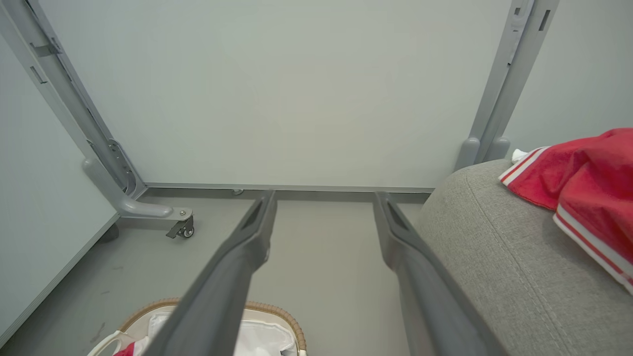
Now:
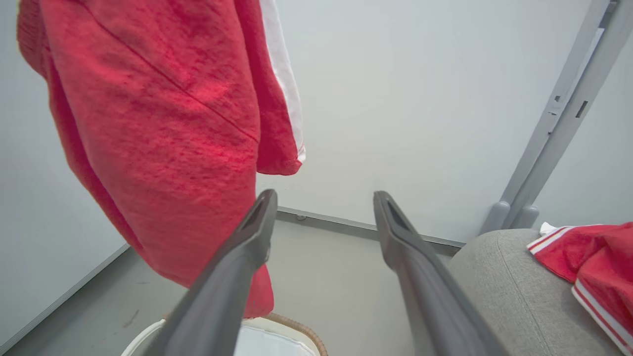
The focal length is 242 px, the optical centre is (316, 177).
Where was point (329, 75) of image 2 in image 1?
[260, 22]
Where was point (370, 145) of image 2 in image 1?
[324, 98]
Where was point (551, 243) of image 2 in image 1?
[525, 169]
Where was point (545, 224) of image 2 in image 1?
[516, 151]
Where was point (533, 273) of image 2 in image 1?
[508, 207]
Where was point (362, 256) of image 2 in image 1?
[337, 220]
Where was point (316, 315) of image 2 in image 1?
[296, 289]
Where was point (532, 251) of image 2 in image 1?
[505, 182]
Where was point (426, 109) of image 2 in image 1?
[377, 46]
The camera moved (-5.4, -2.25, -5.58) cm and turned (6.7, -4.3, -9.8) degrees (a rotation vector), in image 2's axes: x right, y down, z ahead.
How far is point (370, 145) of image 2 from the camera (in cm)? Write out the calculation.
Match in image 1: (324, 98)
Lens distortion: small
Corrected for the turn = (324, 98) rotated by (-6.7, 4.3, 9.8) degrees = (352, 132)
Disparity in x = 352 - 370 = -18 px
Pixels from centre = 352 - 316 = 36 px
Depth = (focal length * move right - pixels from centre * move ahead) / disparity = (242 * (-5.4) - 36 * (-5.58)) / (-18) = (-1306.8 - (-200.88)) / (-18) = -1105.92 / (-18) = 61.4 cm
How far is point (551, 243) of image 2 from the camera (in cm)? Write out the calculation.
Match in image 1: (525, 169)
Lens distortion: too large to triangulate
Depth ~ 29.5 cm
